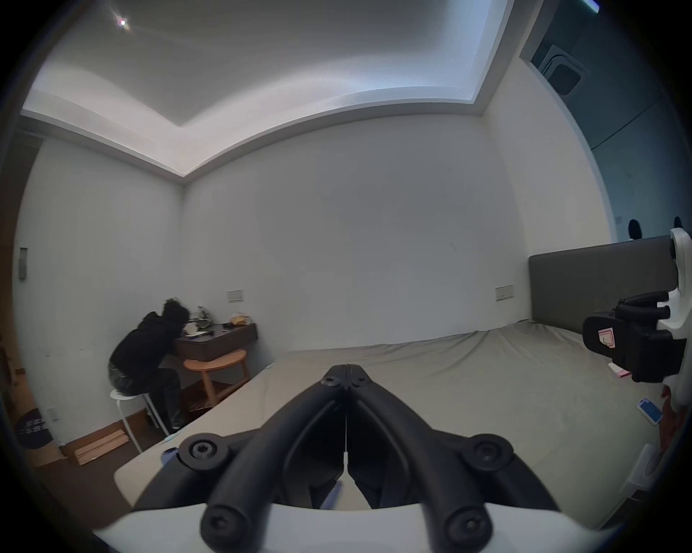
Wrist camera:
From where the picture was taken, the spot at pixel x=367, y=150 is about 1.44 metres away.
Between the spot at pixel x=420, y=315 and the spot at pixel x=224, y=409, the one more in the foreground is the spot at pixel x=224, y=409.
Of the spot at pixel x=268, y=307 and the spot at pixel x=467, y=251, nearest the camera position is the spot at pixel x=467, y=251.
The camera sees the spot at pixel x=438, y=305 at a depth of 1.36 metres.
Relative to the camera, the spot at pixel x=303, y=176 sits at a depth of 1.52 metres.
The distance of the spot at pixel x=420, y=315 from the spot at pixel x=224, y=409 is about 1.32 metres.
